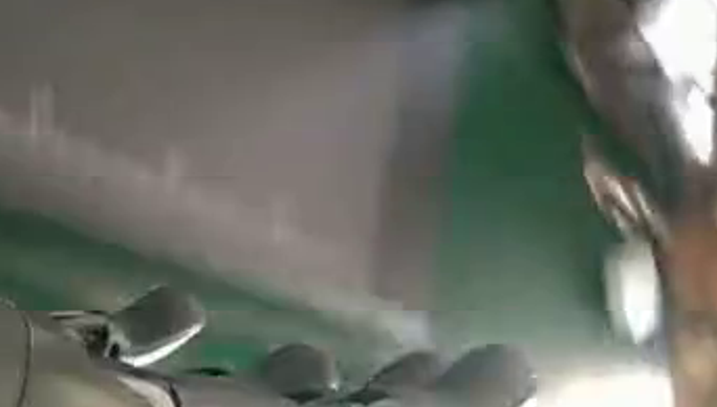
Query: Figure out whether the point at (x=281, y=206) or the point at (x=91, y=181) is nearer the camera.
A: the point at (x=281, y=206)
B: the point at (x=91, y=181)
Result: B
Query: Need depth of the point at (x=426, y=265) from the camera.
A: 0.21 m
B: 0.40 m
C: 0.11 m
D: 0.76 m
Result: B
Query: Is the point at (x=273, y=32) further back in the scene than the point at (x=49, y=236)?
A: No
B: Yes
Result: B
